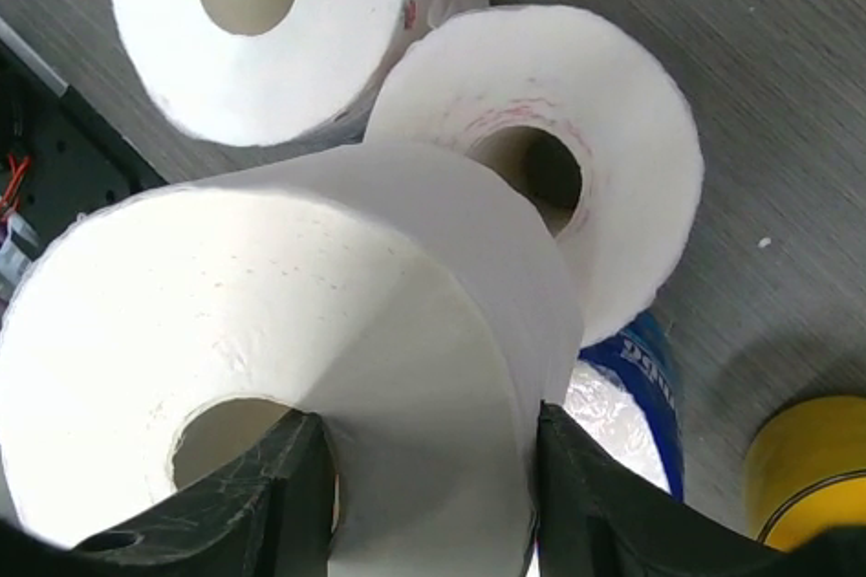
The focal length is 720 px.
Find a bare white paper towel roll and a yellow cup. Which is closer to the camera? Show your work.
Bare white paper towel roll: pixel (368, 286), depth ≈ 11.5 cm
Yellow cup: pixel (841, 460), depth ≈ 25.5 cm
Comparison: 11.5 < 25.5
Closer: bare white paper towel roll
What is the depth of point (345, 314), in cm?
11.7
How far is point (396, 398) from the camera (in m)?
0.121
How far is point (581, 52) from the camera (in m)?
0.207
